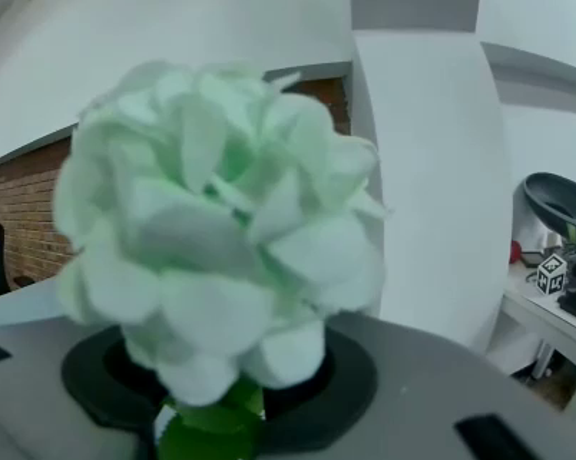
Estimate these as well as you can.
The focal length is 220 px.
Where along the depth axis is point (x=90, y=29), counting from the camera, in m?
0.407 m.

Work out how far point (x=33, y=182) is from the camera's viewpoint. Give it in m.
It's roughly 0.681 m from the lens.

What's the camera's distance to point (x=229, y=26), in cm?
Close to 45.4 cm.

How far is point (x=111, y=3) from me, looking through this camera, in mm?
386 mm from the camera.

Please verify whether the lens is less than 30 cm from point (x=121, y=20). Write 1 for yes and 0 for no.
0

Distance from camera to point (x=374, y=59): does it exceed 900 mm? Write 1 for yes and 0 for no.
0

